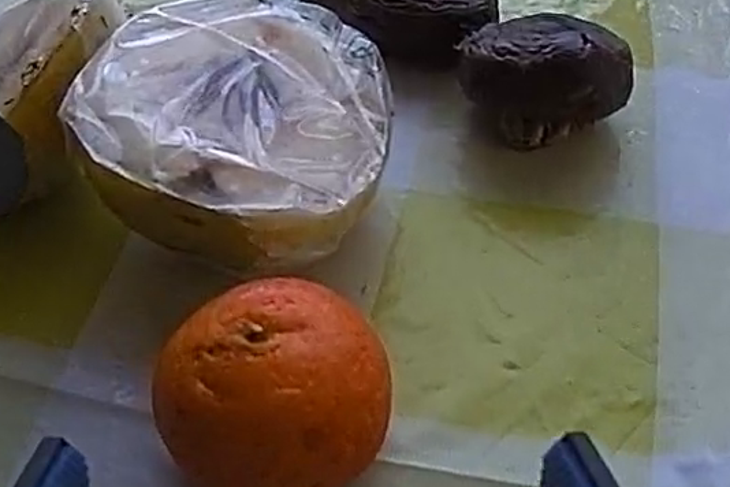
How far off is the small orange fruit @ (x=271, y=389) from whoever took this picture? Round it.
The camera is 0.12 m from the small orange fruit @ (x=271, y=389).
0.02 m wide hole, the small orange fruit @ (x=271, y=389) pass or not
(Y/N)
N
